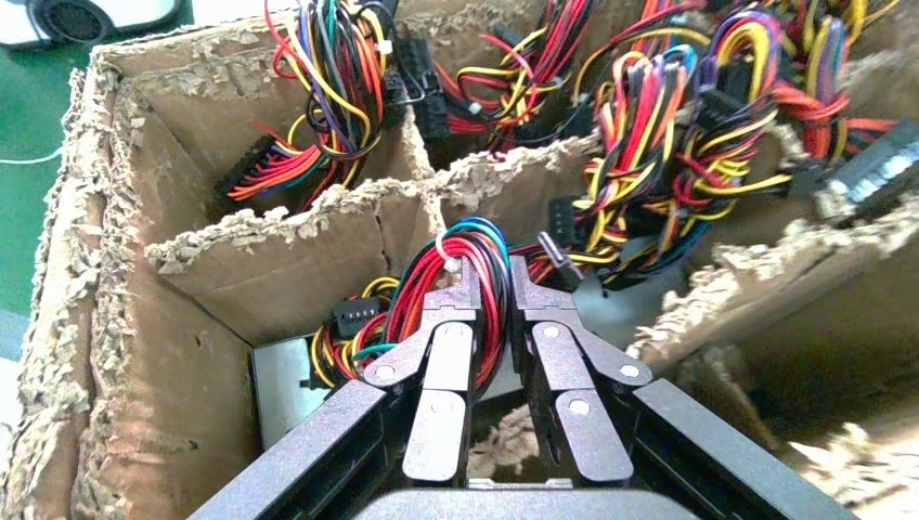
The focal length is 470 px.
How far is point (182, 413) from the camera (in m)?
0.182
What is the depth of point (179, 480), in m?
0.169
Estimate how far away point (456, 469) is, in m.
0.072
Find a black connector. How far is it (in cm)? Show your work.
Pixel: (257, 154)
Edges: (219, 192), (274, 137)
Size in pixels = √((274 − 219)² + (192 − 137)²) = 78 px
True size ≈ 3.8 cm
Distance from the camera = focal length × true size / size in pixels = 470 × 3.8 / 78 = 22.9 cm
